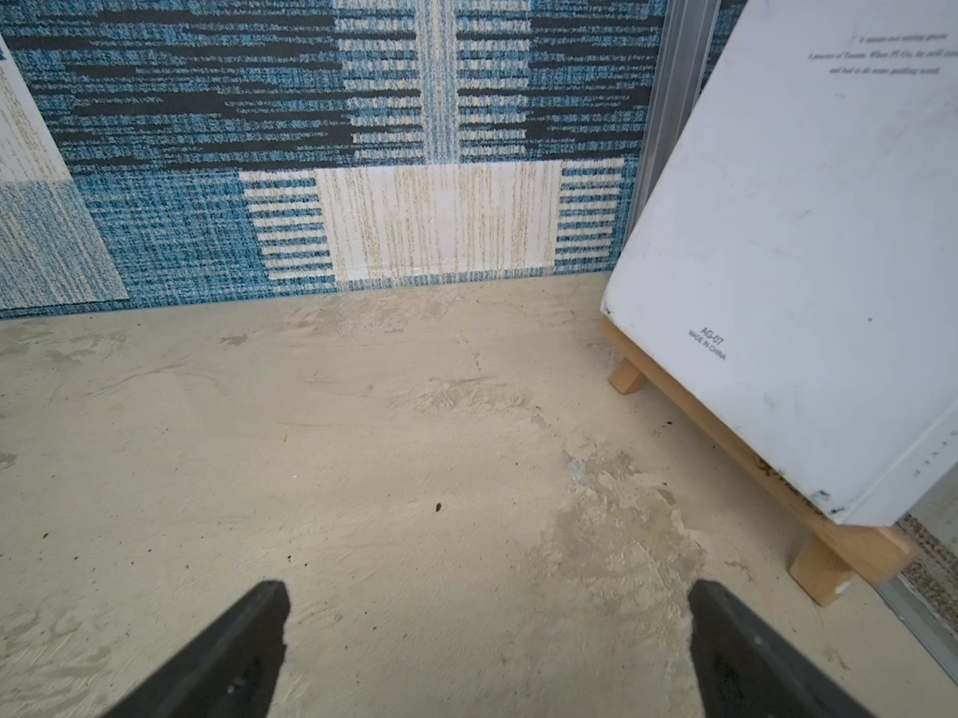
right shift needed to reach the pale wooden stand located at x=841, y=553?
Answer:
Yes
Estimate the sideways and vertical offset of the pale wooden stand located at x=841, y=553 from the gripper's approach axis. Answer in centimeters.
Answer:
Right by 14.8 centimeters / down by 5.6 centimeters
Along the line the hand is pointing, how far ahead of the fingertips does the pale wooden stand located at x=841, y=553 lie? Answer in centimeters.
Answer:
6.4 centimeters
